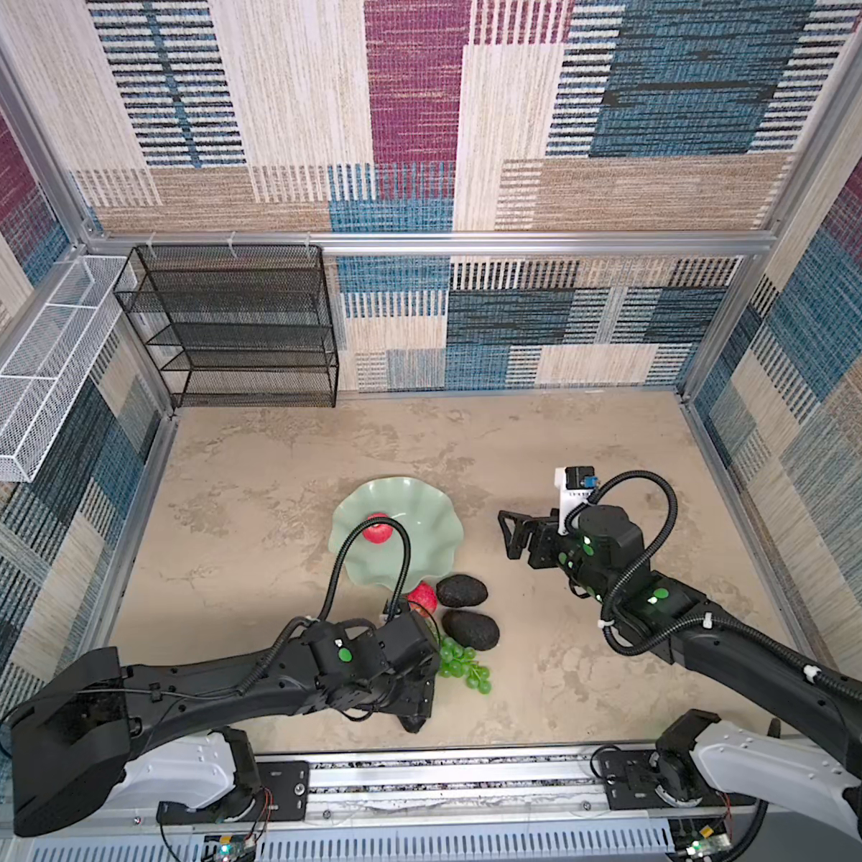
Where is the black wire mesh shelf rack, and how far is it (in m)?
(233, 325), 1.127 m
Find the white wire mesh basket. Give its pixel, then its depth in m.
(8, 433), 0.716 m
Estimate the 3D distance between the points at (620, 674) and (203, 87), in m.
1.072
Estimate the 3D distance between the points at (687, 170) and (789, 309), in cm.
30.0
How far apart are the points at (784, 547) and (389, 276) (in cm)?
87.4
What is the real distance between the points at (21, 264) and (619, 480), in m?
0.916
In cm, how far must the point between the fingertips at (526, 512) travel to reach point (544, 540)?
10.7
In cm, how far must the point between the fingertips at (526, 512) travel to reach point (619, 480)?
17.3
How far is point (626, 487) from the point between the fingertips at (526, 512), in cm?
17.4
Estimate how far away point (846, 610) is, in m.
0.840
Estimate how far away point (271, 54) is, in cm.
74.9
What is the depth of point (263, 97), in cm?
79.3
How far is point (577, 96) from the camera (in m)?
0.804
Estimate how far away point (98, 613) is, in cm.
98.5
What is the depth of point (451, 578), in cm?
90.9
